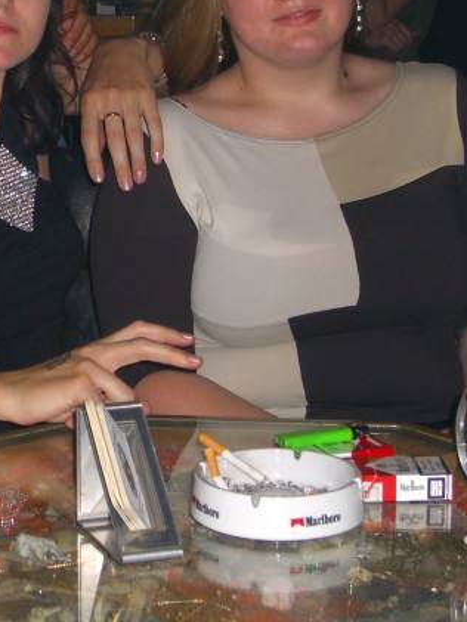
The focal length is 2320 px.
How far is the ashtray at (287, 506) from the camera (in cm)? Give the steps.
Edges: (190, 497), (363, 497)
Physical size: about 14.1 cm
Size in pixels = 363 - 190 = 173 px
Depth = focal length * physical size / size in pixels = 2320 * 14.1 / 173 = 189.1 cm
